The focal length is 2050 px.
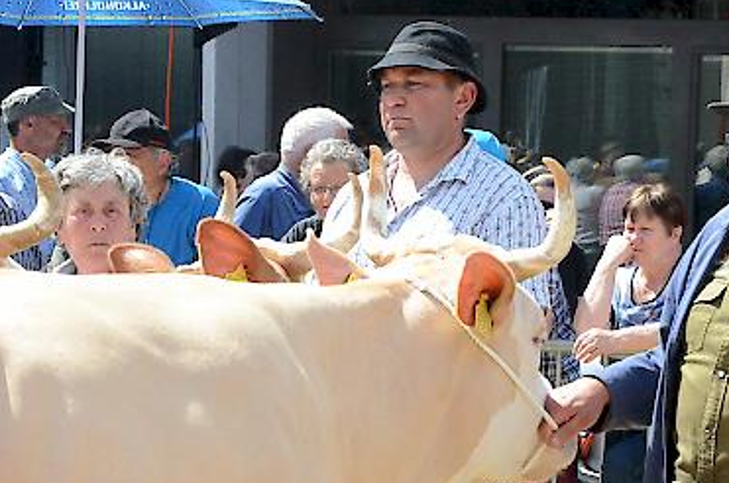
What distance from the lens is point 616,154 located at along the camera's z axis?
14.0m

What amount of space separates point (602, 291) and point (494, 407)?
3.58m

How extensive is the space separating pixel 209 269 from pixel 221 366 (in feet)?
4.28

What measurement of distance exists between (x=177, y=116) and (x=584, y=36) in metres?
3.00

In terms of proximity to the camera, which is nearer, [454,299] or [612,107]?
[454,299]

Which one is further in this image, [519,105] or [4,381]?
[519,105]

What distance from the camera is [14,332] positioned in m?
3.59

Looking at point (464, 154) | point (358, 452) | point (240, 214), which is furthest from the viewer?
point (240, 214)

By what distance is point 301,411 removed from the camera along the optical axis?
415cm

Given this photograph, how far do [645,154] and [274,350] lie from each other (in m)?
10.1

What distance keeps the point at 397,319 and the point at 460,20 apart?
978cm

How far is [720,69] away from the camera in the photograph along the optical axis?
45.1ft

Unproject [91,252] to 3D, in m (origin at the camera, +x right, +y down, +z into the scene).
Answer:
(-0.91, 0.04, 6.93)

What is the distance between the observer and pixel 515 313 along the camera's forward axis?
16.0 ft

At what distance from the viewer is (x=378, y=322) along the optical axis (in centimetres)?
456

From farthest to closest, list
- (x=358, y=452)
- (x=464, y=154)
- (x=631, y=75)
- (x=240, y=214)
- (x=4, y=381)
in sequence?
1. (x=631, y=75)
2. (x=240, y=214)
3. (x=464, y=154)
4. (x=358, y=452)
5. (x=4, y=381)

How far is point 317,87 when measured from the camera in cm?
1460

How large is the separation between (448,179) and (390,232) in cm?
23

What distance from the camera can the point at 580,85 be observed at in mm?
14138

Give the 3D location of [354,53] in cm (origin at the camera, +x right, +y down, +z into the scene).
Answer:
(-7, -133, 1457)

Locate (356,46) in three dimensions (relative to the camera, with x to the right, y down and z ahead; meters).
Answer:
(-0.05, -1.37, 14.48)

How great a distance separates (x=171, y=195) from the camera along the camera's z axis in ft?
30.7

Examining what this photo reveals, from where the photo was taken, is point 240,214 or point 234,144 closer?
point 240,214
